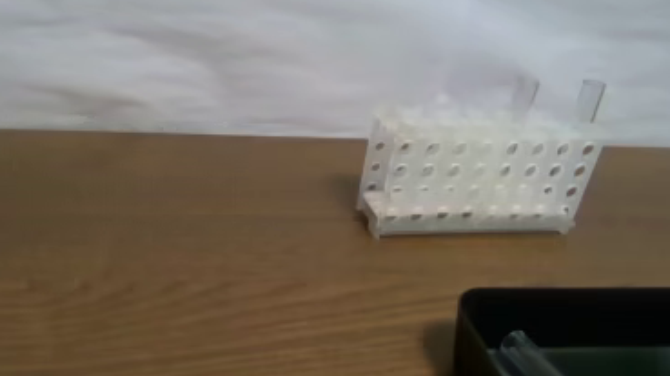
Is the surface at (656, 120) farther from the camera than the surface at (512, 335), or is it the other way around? Between the surface at (512, 335) and the surface at (656, 120), the one that lies farther from the camera is the surface at (656, 120).
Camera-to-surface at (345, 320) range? The photo places the surface at (345, 320) at a depth of 39.2 cm.
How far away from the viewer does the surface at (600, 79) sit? The distance between the lens and the surface at (600, 79) is 70.5 cm.
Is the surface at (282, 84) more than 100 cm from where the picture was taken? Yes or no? No
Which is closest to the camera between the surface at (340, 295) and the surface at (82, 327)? From the camera's viewpoint, the closer of the surface at (340, 295) and the surface at (82, 327) is the surface at (82, 327).
